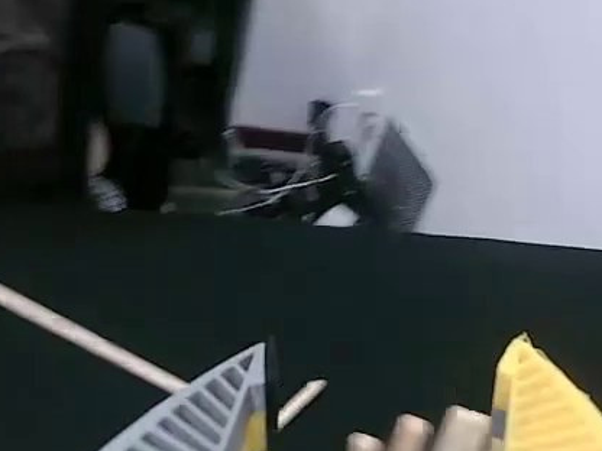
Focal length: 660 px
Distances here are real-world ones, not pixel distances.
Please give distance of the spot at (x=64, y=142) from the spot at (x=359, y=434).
My estimate is 38.7 cm.
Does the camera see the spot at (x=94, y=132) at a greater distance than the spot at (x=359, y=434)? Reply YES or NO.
YES
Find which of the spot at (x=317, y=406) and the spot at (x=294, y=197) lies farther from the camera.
The spot at (x=294, y=197) is the farther one.
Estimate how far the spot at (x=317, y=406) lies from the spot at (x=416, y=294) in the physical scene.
Approximately 14.5 cm.
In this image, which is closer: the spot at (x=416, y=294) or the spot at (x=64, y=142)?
The spot at (x=416, y=294) is nearer.
